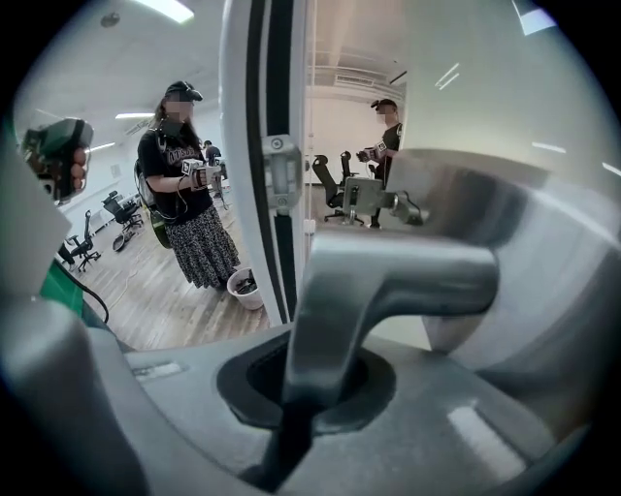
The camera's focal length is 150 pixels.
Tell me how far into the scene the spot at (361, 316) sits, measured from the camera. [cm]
6.2 cm
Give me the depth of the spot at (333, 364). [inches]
2.5 in
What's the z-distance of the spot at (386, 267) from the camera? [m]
0.061 m
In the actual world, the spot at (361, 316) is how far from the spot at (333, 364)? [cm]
3.0 cm
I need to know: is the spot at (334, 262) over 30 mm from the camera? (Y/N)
Y
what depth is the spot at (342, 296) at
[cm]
6.2 cm
